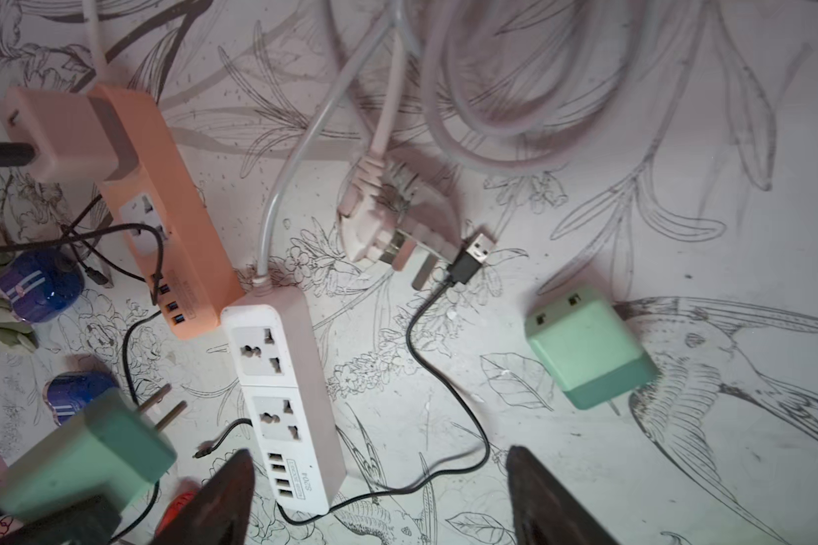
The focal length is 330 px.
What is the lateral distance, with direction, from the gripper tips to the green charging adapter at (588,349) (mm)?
right: 99 mm

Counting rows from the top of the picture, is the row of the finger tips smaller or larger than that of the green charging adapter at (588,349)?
larger

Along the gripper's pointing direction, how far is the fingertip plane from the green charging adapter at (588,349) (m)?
0.068 m

